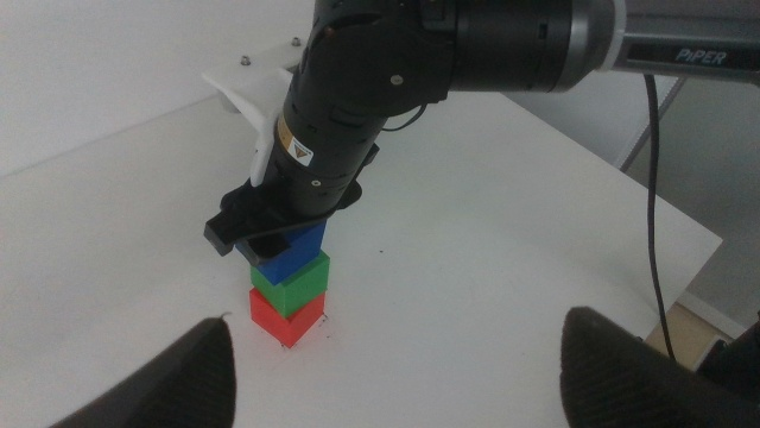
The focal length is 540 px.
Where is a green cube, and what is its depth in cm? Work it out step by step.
Position in the image: (289, 295)
Edge pixels: (261, 294), (327, 278)
Size in the image = sqrt((327 - 261)^2 + (294 - 278)^2) = 68 px
Real size: about 5.8 cm
Depth = focal length * real size / size in the image = 540 * 5.8 / 68 = 46.1 cm
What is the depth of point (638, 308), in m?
0.60
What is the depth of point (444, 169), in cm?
71.2
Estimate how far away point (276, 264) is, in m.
0.41
